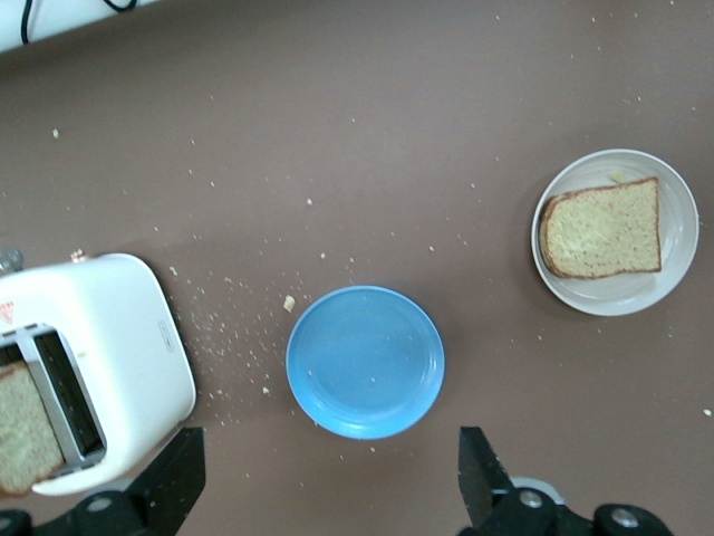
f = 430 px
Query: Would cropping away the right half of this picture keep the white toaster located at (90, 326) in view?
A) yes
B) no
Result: A
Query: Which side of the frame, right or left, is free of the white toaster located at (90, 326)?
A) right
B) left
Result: A
